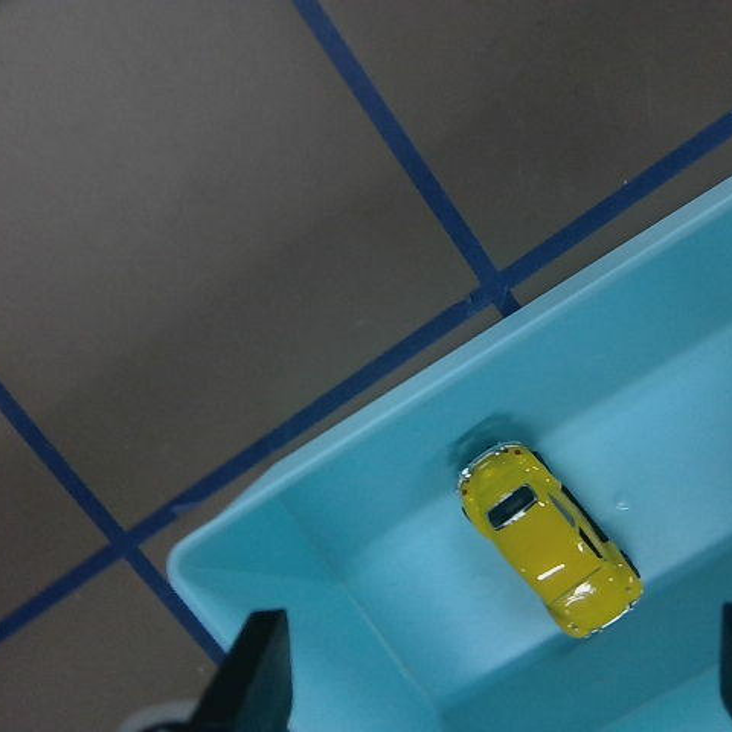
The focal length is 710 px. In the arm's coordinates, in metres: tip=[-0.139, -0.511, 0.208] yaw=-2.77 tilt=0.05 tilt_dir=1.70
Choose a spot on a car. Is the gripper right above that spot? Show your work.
Car: at (586, 580)
Where the gripper would land: (478, 424)
Error right in the image ≈ 0.050 m
Error up in the image ≈ -0.071 m
Image right, in the arm's axes = (cos(yaw), sin(yaw)) = (cos(-2.77), sin(-2.77)) = (-0.932, -0.363)
Image up, in the arm's axes = (-sin(yaw), cos(yaw)) = (0.363, -0.932)
Move = error right × image right + error up × image up = 0.050 × (-0.932, -0.363) + (-0.071) × (0.363, -0.932) = (-0.072, 0.048) m
Target = tip + move = (-0.139, -0.511) + (-0.072, 0.048) = (-0.211, -0.463) m
Distance to move = √((-0.072)² + 0.048²) = 0.087 m
Lined up (within 0.02 m)? 0.087 ≥ 0.02, so no
